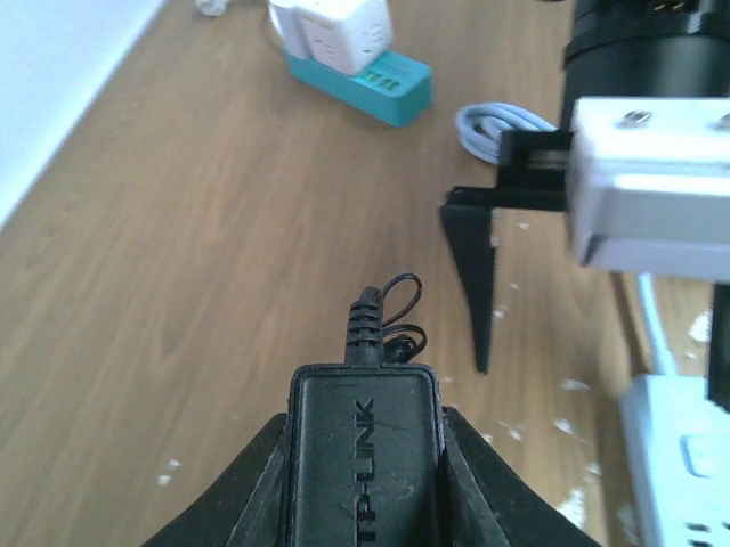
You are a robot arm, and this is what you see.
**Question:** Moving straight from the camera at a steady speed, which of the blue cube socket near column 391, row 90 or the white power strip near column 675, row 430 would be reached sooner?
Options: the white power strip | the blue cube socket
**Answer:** the white power strip

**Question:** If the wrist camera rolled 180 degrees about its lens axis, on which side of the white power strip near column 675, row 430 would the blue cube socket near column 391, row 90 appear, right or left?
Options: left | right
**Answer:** right

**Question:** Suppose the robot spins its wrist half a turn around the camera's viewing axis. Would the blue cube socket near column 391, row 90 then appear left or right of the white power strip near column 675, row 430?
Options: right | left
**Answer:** right

